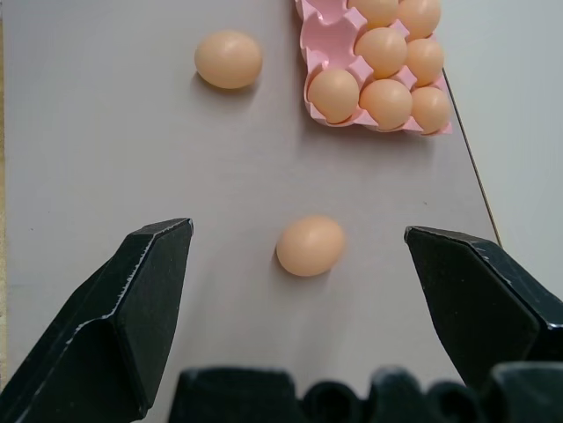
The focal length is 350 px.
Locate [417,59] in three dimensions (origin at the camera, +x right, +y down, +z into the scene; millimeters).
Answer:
(117, -126, 289)

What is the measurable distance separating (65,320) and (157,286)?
19mm

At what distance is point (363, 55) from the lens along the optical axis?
0.277 metres

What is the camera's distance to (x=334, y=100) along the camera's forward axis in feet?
0.804

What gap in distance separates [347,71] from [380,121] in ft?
0.146

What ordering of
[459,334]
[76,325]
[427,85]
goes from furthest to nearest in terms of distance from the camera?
[427,85]
[459,334]
[76,325]

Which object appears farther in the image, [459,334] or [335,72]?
[335,72]

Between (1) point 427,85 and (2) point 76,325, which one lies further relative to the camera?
(1) point 427,85

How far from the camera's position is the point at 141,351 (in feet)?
0.210

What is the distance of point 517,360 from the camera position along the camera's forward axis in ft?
0.200

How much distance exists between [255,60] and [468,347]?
220 millimetres

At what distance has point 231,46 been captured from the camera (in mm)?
232

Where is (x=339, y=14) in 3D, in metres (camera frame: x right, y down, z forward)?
(0.052, -0.165, 0.291)

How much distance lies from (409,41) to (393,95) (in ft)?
0.289

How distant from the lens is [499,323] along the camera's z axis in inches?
2.54

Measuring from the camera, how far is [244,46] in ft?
0.772

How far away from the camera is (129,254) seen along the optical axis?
69 millimetres

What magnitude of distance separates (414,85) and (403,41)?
3.7 cm

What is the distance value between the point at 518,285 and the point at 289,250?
5.71 inches

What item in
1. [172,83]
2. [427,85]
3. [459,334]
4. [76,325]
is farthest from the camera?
[427,85]

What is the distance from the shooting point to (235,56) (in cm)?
23.1

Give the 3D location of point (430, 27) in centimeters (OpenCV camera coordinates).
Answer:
(13.7, -16.4, 30.9)

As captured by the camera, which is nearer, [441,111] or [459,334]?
[459,334]
